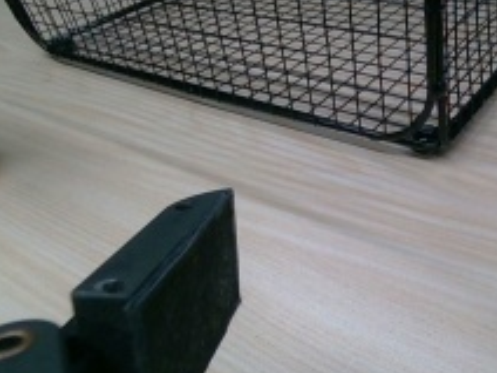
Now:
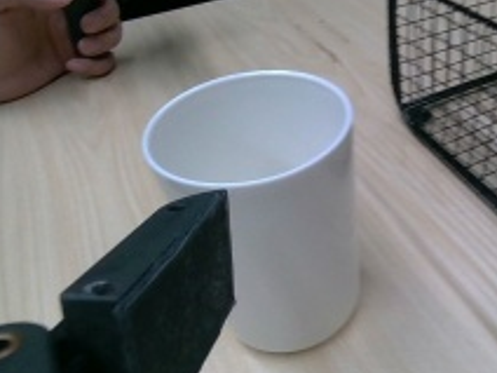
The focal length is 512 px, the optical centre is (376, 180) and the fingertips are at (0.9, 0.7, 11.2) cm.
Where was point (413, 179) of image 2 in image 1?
[59, 87]
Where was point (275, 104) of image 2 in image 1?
out of view
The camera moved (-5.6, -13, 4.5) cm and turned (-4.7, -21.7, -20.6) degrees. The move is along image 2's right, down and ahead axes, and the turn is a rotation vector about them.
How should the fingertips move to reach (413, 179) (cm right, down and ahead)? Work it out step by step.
In image 1: (59, 87)
Lens distortion: small
With the camera's turn undone = (59, 87) rotated by (4.7, 21.7, 20.6) degrees = (329, -5)
Disparity in y = -5 - 179 = -184 px
Pixels from centre = -5 - 180 = -185 px
Depth = (focal length * move down - pixels from centre * move ahead) / disparity = (512 * (-13) - (-185) * 4.5) / (-184) = (-6656 - (-832.5)) / (-184) = -5823.5 / (-184) = 31.6 cm
Right of the camera = (x - centre x) * depth / focal length = (413 - 376) * 31.6 / 512 = 2.3 cm
Down from the camera = (y - centre y) * depth / focal length = (179 - 180) * 31.6 / 512 = -0.1 cm
Offset = (right, down, depth) - fingertips = (2.3, -0.1, 31.6) - (0.9, 0.7, 11.2) = (1.4, -0.8, 20.4) cm
Between the fingers? no
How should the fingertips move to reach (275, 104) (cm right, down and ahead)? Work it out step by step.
In image 1: out of view, so can't triangulate
Depth by eye: about 21.3 cm
Right of the camera = (x - centre x) * depth / focal length = (275 - 376) * 21.3 / 512 = -4.2 cm
Down from the camera = (y - centre y) * depth / focal length = (104 - 180) * 21.3 / 512 = -3.2 cm
Offset = (right, down, depth) - fingertips = (-4.2, -3.2, 21.3) - (0.9, 0.7, 11.2) = (-5.1, -3.9, 10.1) cm
Between the fingers? no
